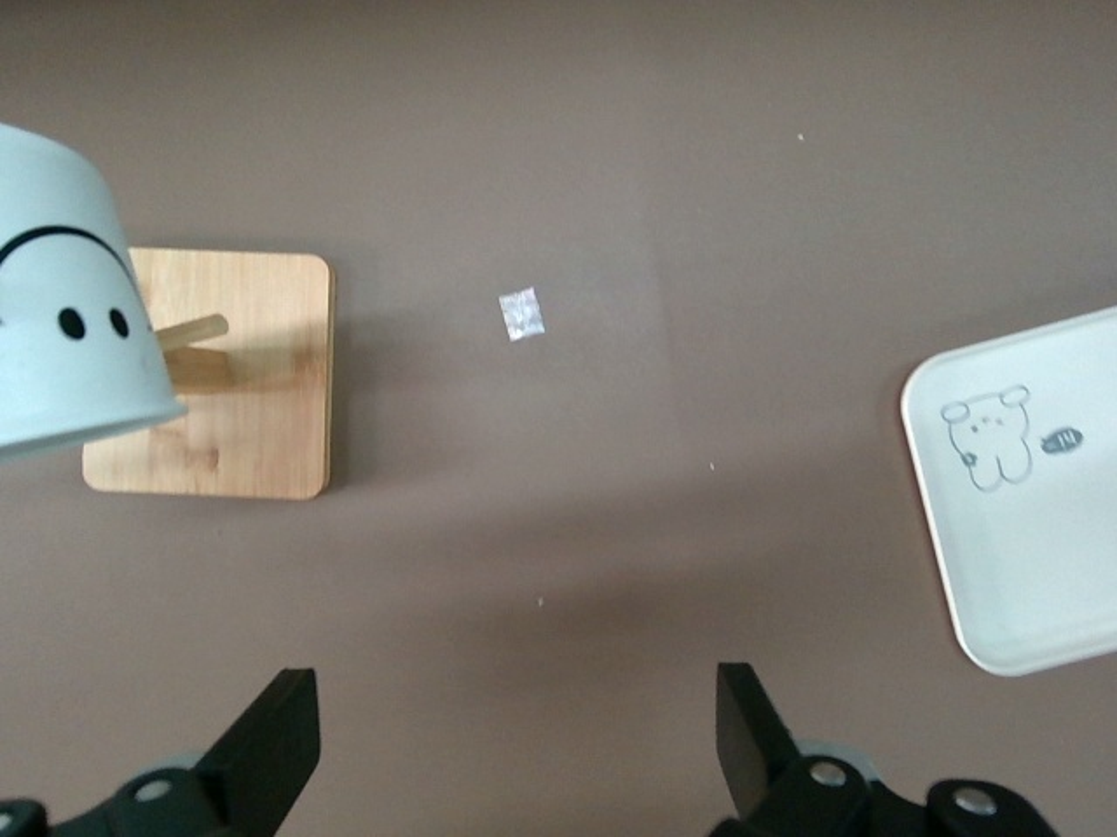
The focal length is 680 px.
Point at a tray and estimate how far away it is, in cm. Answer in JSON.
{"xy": [1009, 417], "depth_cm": 44.7}
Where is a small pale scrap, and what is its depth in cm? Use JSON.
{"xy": [520, 306], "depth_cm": 44.6}
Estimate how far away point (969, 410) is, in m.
0.446
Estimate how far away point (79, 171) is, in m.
0.196
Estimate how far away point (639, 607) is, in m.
0.453
